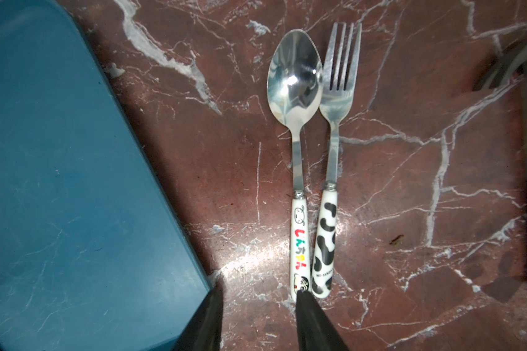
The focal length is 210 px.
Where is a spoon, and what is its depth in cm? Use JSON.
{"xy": [294, 78], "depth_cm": 13.0}
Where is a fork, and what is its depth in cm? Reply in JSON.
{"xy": [338, 87], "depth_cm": 14.4}
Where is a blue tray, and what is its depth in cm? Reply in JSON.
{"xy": [88, 286], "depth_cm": 17.6}
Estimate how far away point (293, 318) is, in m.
0.182
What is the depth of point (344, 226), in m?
0.165
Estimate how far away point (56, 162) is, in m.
0.157
